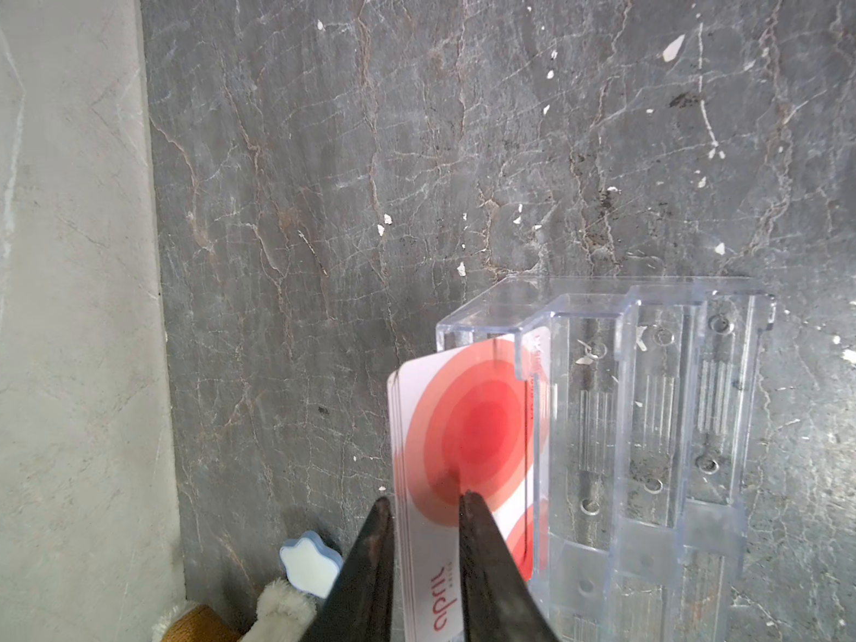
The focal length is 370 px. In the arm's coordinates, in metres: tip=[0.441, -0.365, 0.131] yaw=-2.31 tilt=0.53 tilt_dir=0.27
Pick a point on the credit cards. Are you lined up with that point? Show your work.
Credit cards: at (470, 418)
Where the gripper would land: (432, 507)
Error right in the picture ≈ 0.006 m
Error up in the picture ≈ 0.020 m
Picture right, in the arm's axes = (cos(yaw), sin(yaw)) = (cos(-2.31), sin(-2.31)) = (-0.674, -0.739)
Picture up, in the arm's axes = (-sin(yaw), cos(yaw)) = (0.739, -0.674)
Move = error right × picture right + error up × picture up = 0.006 × (-0.674, -0.739) + 0.020 × (0.739, -0.674) = (0.011, -0.018) m
Target = tip + move = (0.441, -0.365) + (0.011, -0.018) = (0.452, -0.383) m
Length of the move = √(0.011² + (-0.018)²) = 0.021 m
Lined up (within 0.02 m)? 0.021 ≥ 0.02, so no
